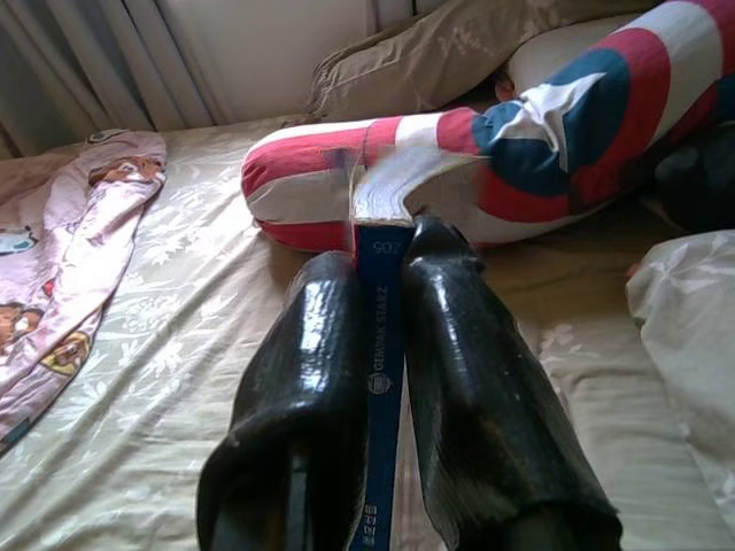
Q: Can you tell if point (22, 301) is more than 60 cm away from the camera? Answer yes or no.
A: yes
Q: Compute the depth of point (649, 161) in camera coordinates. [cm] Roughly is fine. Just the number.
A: 61
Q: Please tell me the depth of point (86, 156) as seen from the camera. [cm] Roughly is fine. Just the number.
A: 115
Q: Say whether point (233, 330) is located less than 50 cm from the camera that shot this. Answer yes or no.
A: no
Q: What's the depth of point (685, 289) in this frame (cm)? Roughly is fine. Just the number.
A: 49
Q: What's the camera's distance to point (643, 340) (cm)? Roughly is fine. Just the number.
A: 50
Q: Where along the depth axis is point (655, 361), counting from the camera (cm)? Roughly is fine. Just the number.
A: 48
